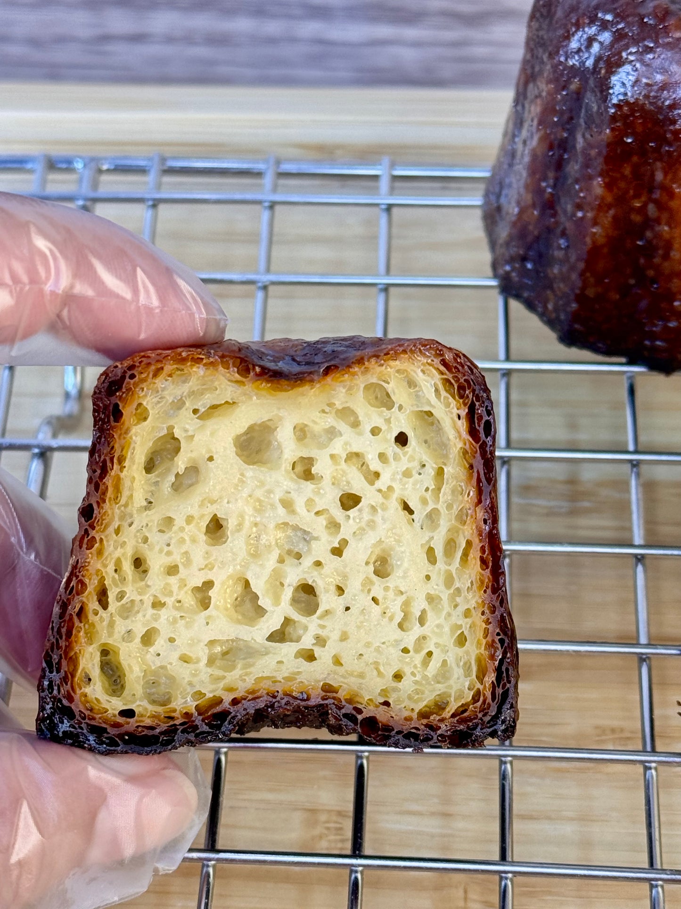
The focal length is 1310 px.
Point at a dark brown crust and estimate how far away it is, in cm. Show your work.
Location: (309, 701)
Edge pixels: (40, 683), (494, 468)
Span in the image = sqrt((494 - 40)^2 + (683 - 468)^2) = 502 px
True span: about 5.5 cm
Depth = focal length * true span / span in the image = 1310 * 5.5 / 502 = 14.4 cm
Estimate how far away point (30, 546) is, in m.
0.163
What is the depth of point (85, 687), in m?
0.141
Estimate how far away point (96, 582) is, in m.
0.142
